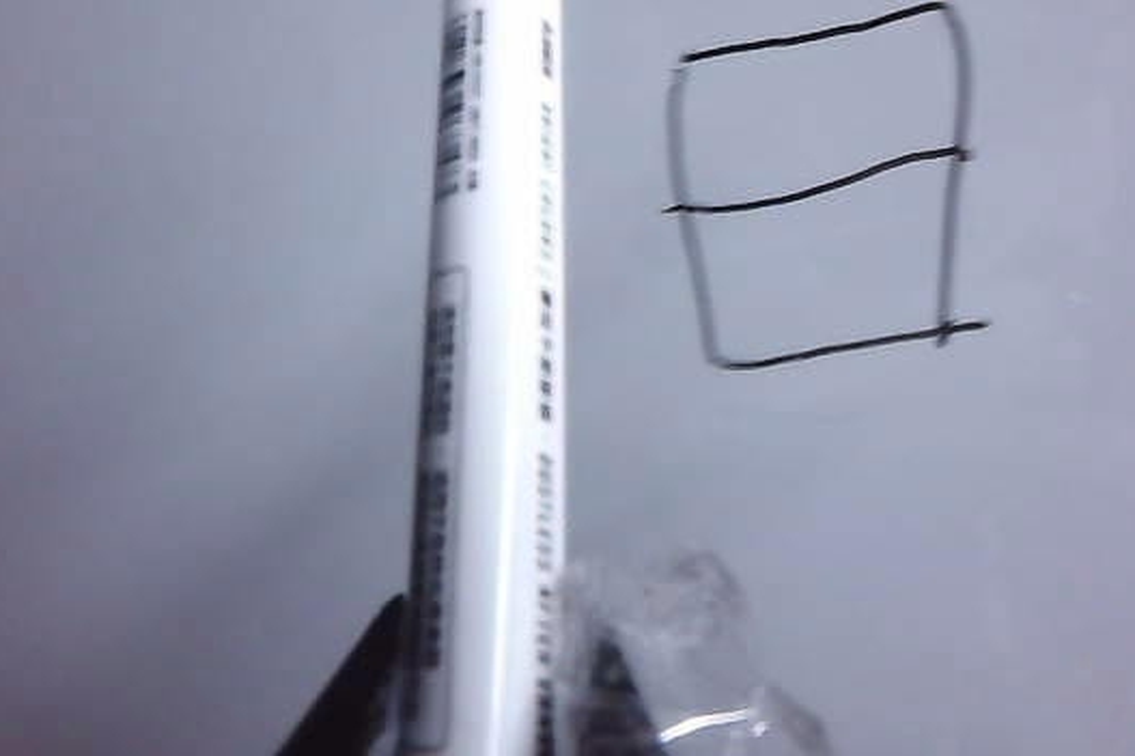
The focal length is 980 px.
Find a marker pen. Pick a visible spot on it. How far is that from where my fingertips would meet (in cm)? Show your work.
Where the fingertips would meet: pixel (495, 617), depth: about 9.6 cm
Marker pen: pixel (489, 304), depth: about 9.9 cm
Forward = object depth - fingertip depth = 9.9 - 9.6 = 0.3 cm
Right of the fingertips: about -0.1 cm
Down from the fingertips: about -3.0 cm
Total distance = sqrt(forward^2 + right^2 + down^2) = sqrt(0.3^2 + (-0.1)^2 + (-3.0)^2) = 3.0 cm
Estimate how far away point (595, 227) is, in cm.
33.8
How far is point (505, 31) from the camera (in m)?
0.111
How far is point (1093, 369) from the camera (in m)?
0.304
